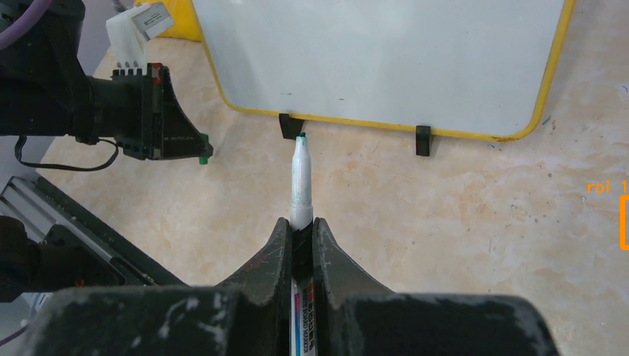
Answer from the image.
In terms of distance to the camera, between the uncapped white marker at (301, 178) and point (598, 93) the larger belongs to point (598, 93).
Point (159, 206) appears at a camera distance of 44.9 cm.
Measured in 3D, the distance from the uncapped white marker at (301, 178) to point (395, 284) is 21.3 cm.
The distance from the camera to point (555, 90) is 30.1 cm.
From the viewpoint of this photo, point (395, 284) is 30.2 cm away.
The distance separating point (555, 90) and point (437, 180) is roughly 13.8 cm.
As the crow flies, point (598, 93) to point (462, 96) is 13.1 cm.
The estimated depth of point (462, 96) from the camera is 27.2 cm.
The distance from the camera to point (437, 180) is 31.7 cm.
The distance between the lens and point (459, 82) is 26.6 cm.
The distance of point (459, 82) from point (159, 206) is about 40.3 cm.
